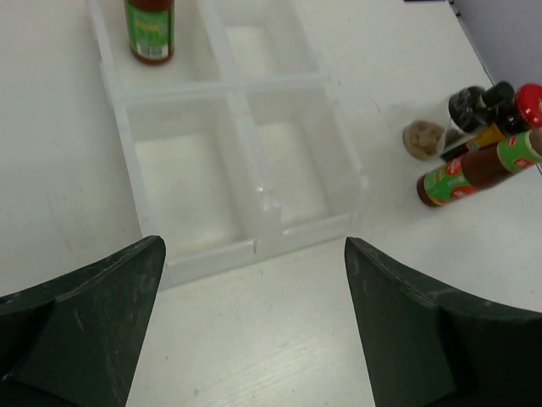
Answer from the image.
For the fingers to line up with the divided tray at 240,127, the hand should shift 0.021 m left.
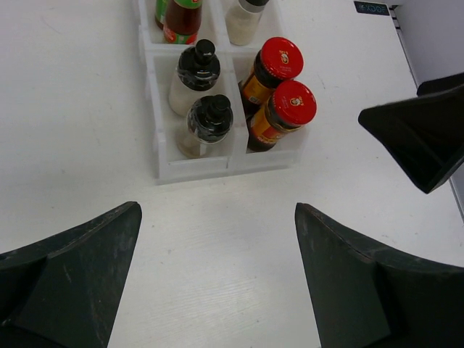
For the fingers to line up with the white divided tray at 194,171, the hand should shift 0.044 m left.
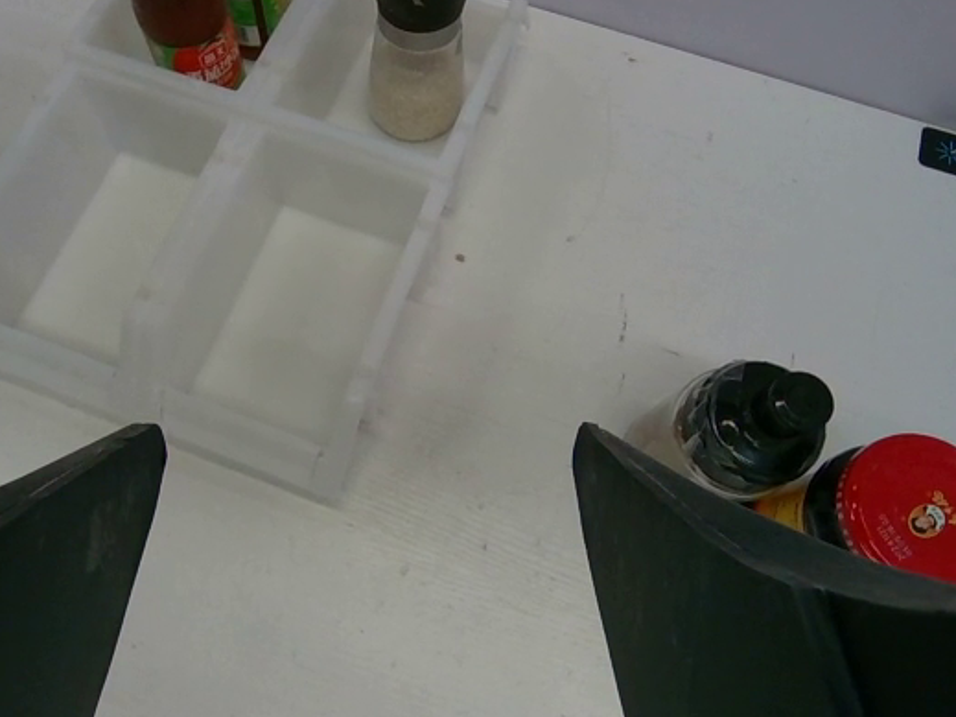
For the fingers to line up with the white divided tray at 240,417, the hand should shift 0.078 m left.
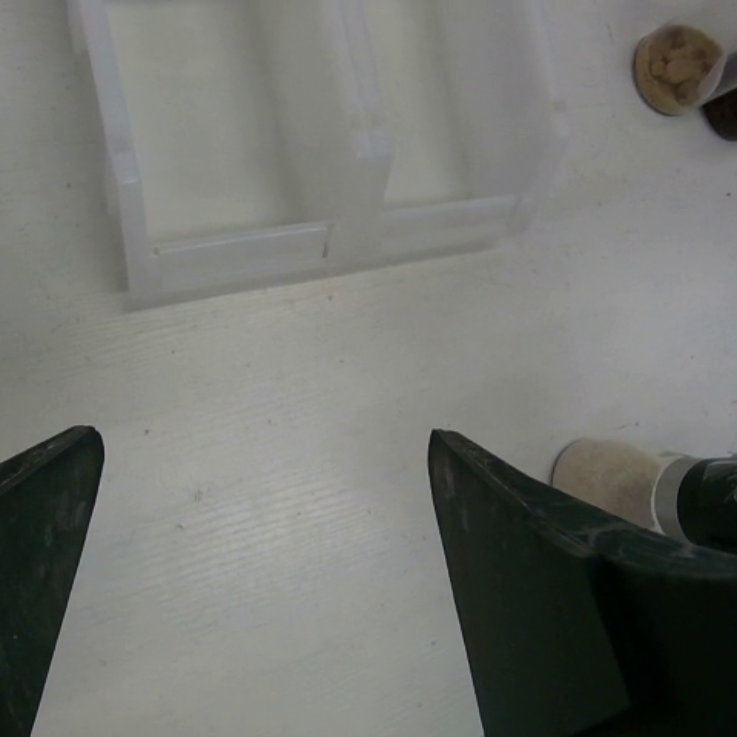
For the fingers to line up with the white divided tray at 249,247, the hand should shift 0.013 m left.
